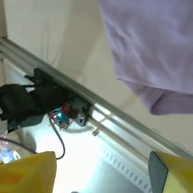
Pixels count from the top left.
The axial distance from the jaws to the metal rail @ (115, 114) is 211 millimeters.
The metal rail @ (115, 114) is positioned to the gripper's right.
